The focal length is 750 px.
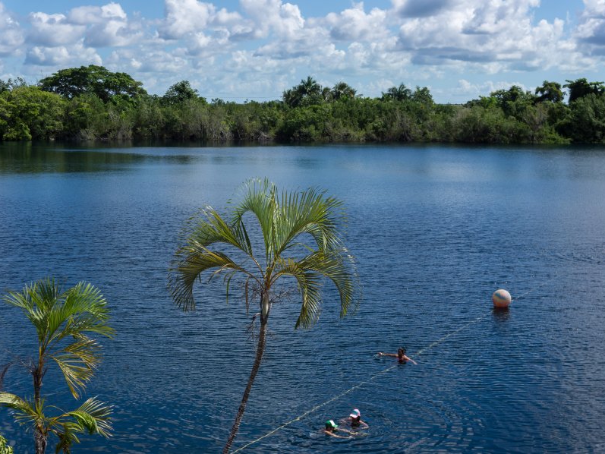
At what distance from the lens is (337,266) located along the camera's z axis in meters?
18.6

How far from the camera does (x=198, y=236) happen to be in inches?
740

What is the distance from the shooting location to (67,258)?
48.1 meters

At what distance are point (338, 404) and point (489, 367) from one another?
7169mm

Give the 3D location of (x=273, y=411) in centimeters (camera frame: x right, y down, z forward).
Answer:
(-99, 635, 2575)

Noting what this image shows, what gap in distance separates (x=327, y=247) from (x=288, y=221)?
1.32 m

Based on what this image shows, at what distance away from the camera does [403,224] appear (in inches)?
2461

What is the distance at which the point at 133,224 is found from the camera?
203ft

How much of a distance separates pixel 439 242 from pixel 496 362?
80.3 ft

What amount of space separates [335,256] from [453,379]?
39.1ft

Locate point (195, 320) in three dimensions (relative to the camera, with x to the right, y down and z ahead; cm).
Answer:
(-504, 441, 3517)

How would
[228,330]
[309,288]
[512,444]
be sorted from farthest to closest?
[228,330], [512,444], [309,288]

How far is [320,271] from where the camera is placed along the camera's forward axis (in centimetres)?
1828

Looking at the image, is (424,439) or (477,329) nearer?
(424,439)

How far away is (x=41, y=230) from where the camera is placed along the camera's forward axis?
58.8 metres

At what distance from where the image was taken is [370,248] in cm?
5185

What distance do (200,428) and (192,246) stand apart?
857cm

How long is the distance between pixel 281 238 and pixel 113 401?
38.1 ft

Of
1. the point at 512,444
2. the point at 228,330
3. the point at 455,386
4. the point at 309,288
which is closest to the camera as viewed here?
the point at 309,288

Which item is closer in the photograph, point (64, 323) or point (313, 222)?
point (313, 222)

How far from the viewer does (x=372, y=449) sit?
23.3m

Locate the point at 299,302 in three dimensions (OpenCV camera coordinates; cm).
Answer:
(-16, 393, 3876)
